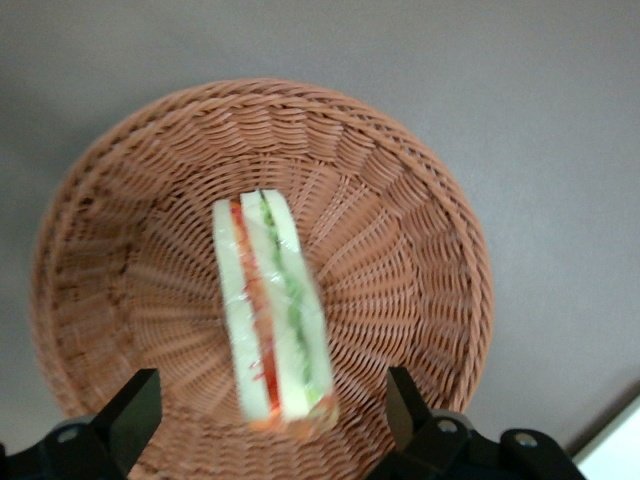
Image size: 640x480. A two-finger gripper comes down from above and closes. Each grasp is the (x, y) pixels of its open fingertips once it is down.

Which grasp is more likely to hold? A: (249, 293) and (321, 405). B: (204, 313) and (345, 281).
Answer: B

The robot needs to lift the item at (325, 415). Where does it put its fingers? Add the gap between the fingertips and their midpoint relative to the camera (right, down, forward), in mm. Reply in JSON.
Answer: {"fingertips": [[217, 323], [339, 293]], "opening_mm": 71, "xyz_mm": [-25, 36, 218]}

